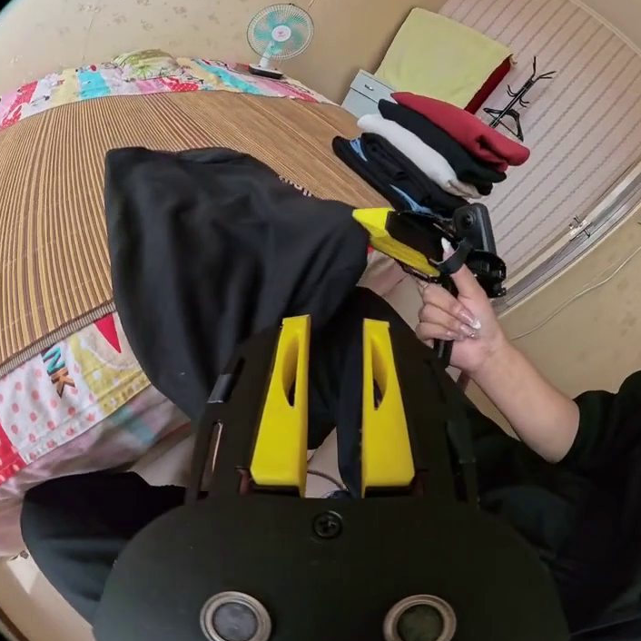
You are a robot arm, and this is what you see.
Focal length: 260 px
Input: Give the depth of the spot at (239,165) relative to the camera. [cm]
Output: 45.0
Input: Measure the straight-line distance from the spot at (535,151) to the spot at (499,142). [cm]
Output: 213.8
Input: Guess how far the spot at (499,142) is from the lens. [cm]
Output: 45.7
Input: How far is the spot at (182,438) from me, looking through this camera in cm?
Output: 72.6
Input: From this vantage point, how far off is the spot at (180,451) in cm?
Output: 66.1
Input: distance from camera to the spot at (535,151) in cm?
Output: 151.0
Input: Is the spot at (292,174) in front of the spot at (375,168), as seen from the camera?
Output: Yep.
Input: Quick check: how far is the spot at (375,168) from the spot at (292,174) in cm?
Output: 29.0
